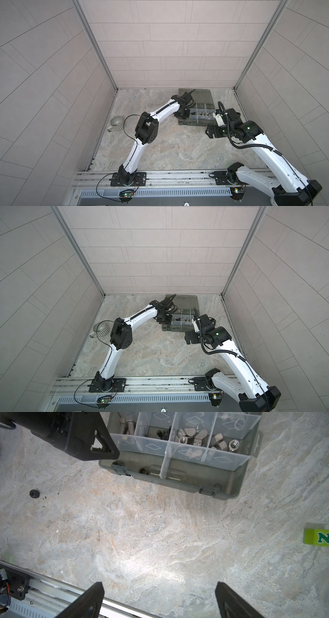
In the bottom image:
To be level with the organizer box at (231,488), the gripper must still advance 18.3 cm.
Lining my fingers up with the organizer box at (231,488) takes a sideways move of 15.6 cm right.
